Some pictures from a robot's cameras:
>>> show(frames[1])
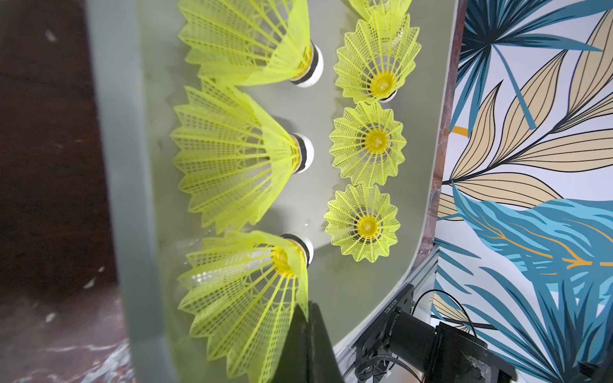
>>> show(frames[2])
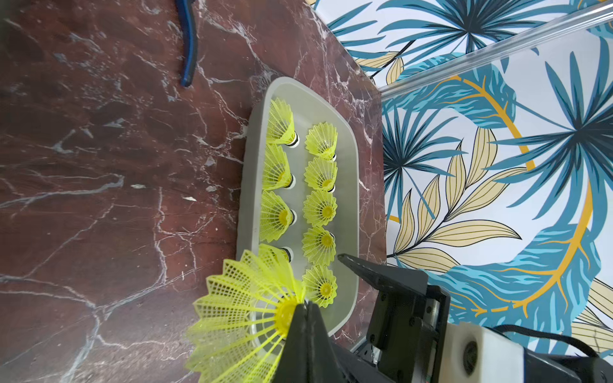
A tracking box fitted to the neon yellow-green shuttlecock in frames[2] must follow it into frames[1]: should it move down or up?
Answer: Up.
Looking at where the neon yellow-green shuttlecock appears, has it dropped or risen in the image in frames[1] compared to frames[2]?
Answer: Risen.
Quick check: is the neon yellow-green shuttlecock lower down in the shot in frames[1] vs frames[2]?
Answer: No.
